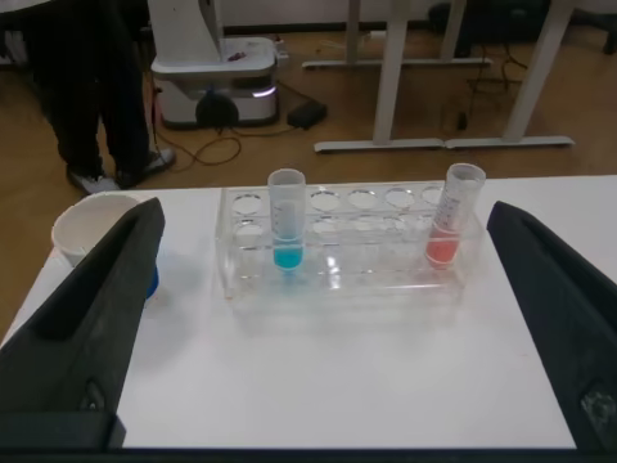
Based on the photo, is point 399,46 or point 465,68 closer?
point 399,46

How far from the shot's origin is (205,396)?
0.329 m

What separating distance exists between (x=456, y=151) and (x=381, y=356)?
171.6 centimetres

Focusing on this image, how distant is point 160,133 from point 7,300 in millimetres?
1030

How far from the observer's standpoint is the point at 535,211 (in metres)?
0.499

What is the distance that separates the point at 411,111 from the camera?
216.8 cm

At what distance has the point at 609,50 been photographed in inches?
106.84

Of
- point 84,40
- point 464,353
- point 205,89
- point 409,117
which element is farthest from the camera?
point 409,117

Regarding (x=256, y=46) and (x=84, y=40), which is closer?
(x=84, y=40)

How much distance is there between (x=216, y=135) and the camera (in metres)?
1.968

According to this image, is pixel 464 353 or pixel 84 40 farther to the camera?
pixel 84 40

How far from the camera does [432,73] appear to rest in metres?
2.504

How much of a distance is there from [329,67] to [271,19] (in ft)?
2.757

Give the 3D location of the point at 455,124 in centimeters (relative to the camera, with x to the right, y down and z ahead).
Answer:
(72.9, -53.3, 208.0)

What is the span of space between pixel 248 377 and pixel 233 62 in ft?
5.961

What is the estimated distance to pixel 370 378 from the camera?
344 mm

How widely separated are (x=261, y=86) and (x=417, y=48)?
1418mm

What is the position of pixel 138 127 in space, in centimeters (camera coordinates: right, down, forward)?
(-64.9, -39.4, 155.4)

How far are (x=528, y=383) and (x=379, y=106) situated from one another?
1533mm

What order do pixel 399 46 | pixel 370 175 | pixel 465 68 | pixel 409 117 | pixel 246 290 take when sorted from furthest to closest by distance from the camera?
pixel 465 68
pixel 409 117
pixel 370 175
pixel 399 46
pixel 246 290

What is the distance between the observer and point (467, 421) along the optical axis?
0.320 metres

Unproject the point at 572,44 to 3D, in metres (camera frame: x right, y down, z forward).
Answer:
(1.794, -1.272, 2.857)

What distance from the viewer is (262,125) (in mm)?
2038
